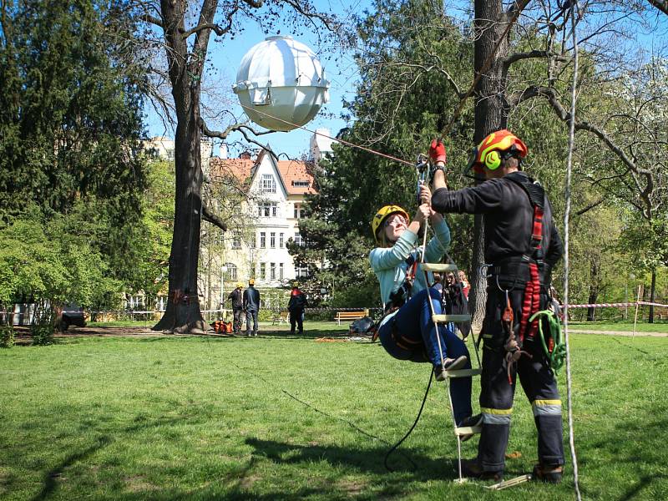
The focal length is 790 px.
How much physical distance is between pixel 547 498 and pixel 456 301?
9.15m

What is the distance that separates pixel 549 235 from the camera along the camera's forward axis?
5492mm

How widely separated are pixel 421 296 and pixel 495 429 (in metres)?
1.05

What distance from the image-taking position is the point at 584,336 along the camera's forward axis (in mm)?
22141

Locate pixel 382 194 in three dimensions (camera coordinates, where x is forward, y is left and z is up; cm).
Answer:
(2600, -160, 182)

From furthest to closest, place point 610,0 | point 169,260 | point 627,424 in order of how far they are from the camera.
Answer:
point 169,260, point 610,0, point 627,424

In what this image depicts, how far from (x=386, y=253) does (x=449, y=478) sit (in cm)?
163

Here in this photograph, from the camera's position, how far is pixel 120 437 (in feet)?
23.1

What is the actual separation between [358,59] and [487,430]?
17144mm

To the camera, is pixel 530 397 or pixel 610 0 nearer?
pixel 530 397

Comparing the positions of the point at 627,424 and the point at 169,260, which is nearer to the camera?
the point at 627,424

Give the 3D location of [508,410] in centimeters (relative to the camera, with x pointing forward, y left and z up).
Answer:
(519, -115, -105)

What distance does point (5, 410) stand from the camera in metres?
8.49

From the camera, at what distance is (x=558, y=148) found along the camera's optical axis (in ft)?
83.0

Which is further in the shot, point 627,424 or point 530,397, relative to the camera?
point 627,424

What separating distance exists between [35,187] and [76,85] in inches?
151

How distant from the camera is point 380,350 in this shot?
1834 cm

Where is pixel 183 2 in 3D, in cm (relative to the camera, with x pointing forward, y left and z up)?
(2623, 499, 820)

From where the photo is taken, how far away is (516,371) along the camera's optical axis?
5332 mm

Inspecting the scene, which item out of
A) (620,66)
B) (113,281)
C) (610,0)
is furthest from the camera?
(113,281)

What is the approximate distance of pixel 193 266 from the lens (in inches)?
1068

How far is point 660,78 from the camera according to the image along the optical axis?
2061 centimetres

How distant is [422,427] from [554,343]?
2616mm
